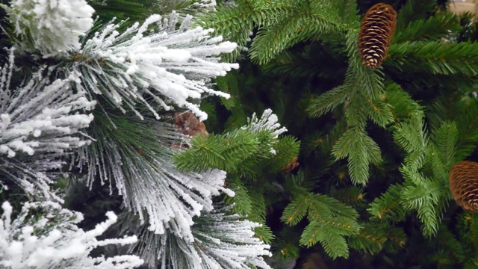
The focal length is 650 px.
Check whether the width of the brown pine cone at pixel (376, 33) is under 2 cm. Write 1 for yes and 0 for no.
0

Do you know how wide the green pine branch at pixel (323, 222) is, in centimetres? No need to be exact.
10

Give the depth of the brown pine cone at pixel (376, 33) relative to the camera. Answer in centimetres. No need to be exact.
88

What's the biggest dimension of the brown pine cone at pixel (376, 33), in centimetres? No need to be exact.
9

